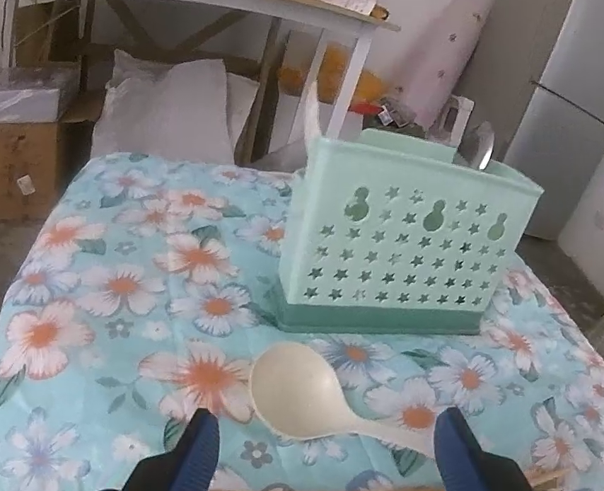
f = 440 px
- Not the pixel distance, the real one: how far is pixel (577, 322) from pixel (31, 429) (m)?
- around 1.821 m
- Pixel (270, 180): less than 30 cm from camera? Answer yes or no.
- no
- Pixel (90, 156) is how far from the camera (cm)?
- around 119.2 cm
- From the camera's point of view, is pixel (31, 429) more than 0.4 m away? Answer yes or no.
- no
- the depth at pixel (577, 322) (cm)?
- around 148.5 cm
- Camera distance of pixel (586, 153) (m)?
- around 1.781 m
